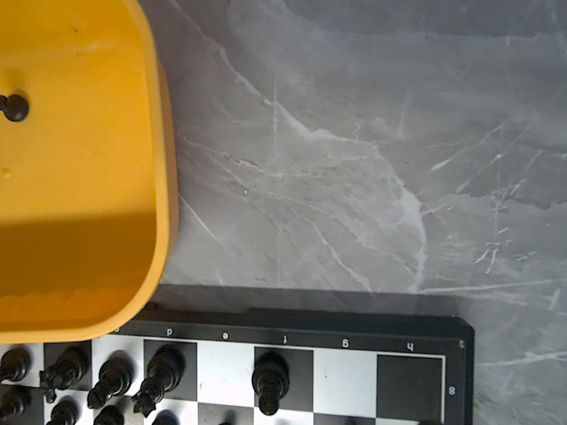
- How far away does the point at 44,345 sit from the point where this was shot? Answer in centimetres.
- About 22.7 centimetres from the camera.
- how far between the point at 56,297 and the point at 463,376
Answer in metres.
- Roughly 0.222 metres in a straight line.
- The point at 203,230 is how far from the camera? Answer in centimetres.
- It's roughly 23.9 centimetres from the lens.
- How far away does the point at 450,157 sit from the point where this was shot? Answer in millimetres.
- About 238 millimetres from the camera.
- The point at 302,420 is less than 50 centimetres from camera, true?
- Yes.
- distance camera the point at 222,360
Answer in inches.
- 8.9 inches from the camera.
